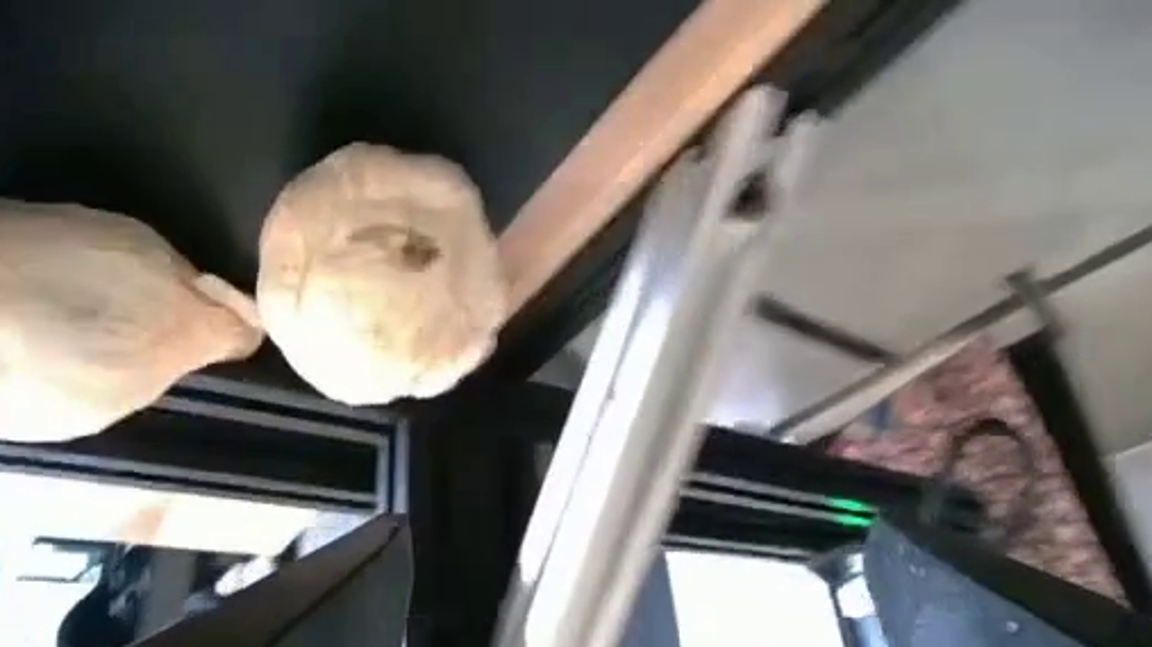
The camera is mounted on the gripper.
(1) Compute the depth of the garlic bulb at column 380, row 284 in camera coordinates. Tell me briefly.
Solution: The depth of the garlic bulb at column 380, row 284 is 117 millimetres.
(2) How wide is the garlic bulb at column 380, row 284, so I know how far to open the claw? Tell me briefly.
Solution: The width across the garlic bulb at column 380, row 284 works out to 40 millimetres.
